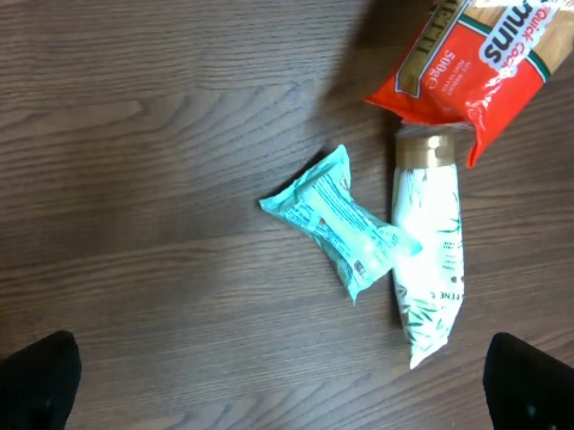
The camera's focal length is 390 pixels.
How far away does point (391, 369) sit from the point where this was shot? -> 395mm.
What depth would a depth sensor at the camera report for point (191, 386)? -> 361mm.
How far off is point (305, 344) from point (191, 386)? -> 114mm.
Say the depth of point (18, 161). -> 306mm.
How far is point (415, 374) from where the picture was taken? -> 400mm.
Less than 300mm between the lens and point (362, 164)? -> Nope.
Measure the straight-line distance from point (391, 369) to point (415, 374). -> 28mm.
